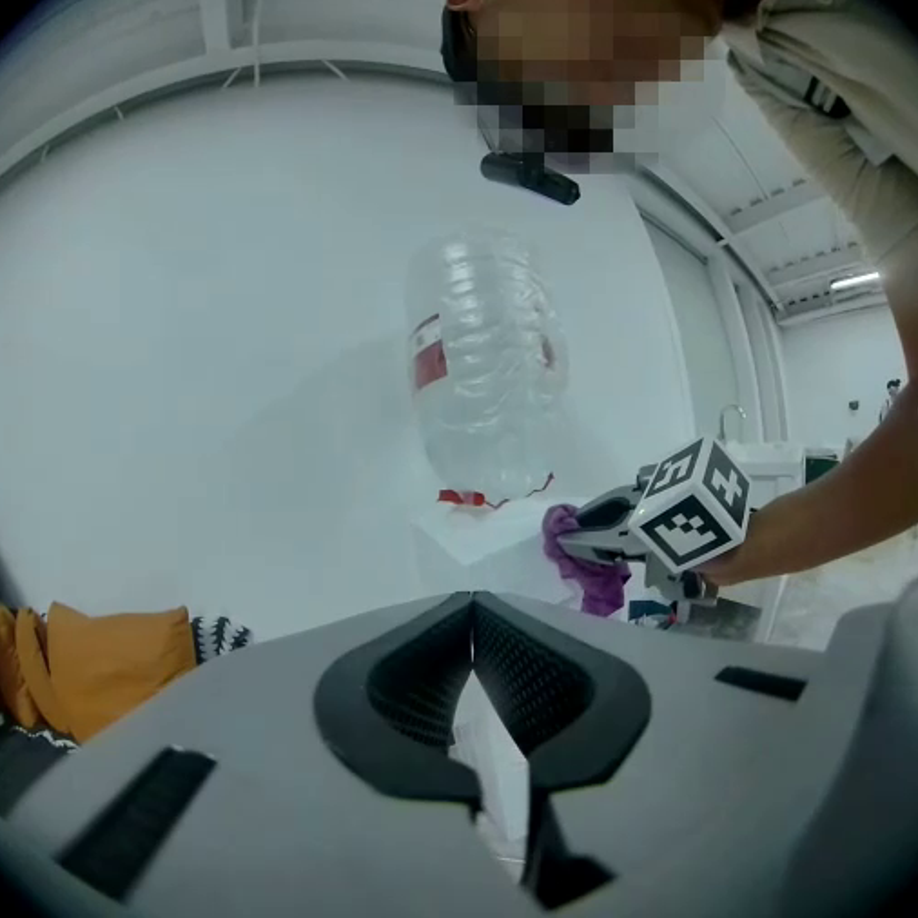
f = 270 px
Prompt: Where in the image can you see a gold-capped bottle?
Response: gold-capped bottle not visible

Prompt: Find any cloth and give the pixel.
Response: [574, 566]

